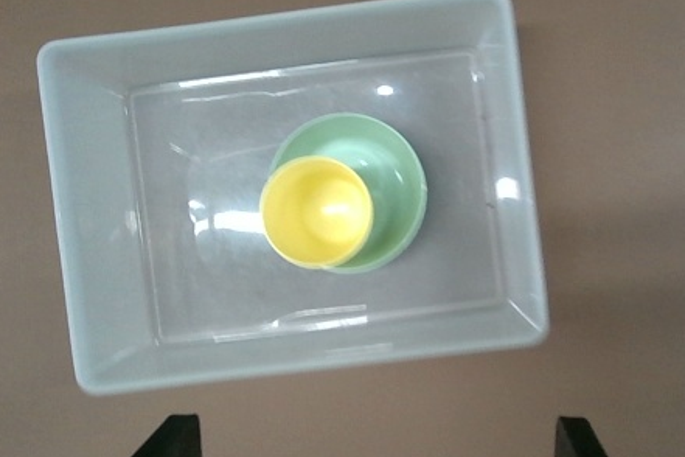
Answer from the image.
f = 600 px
Question: Find the true width of the tub. (in centimeters)
Answer: That'd be about 32.3 centimetres.

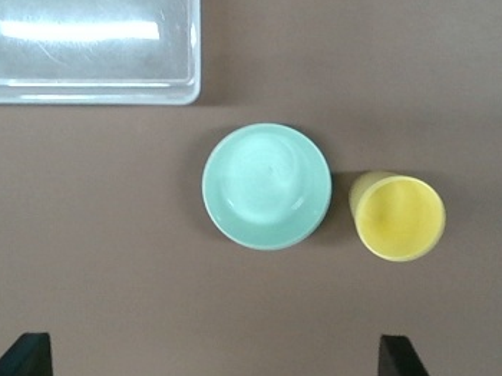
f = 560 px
Question: Find the true width of the cup. (in centimeters)
Answer: That'd be about 8.0 centimetres.

